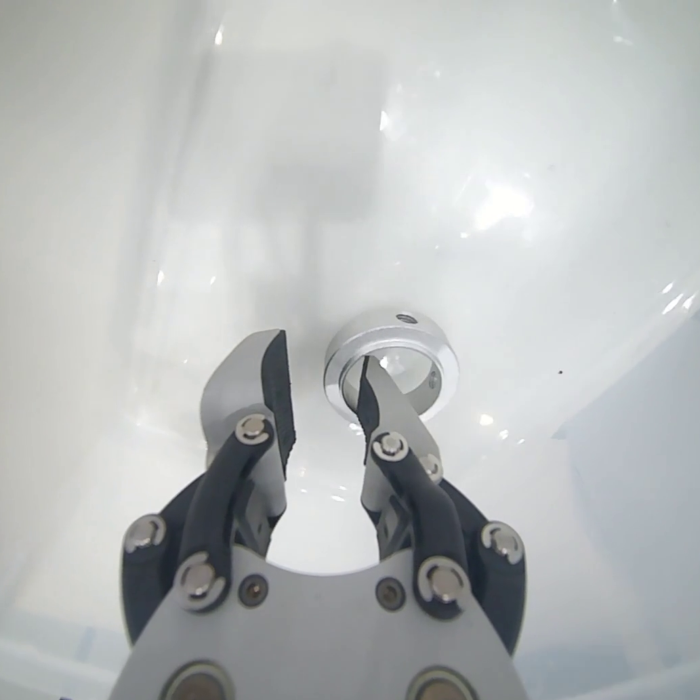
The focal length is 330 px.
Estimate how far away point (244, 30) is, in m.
0.073
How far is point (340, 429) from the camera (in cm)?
16.0
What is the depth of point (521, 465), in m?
0.185
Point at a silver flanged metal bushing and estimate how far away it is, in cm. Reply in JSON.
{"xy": [382, 334], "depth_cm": 11.6}
